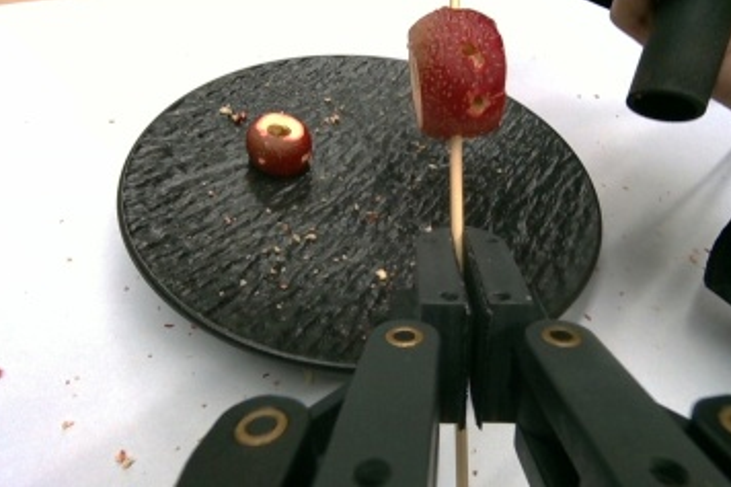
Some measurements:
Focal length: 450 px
Of the rough black round plate and the red fruit slice near (278,136), which one is farther from the camera?
The red fruit slice lies farther out.
Exceeds 1 centimeter in width: the red fruit slice near (278,136)?
Yep.
If you measured straight from the rough black round plate near (263,251) to the red fruit slice near (278,136) with a ruler, what would you get?
My estimate is 5.8 centimeters.
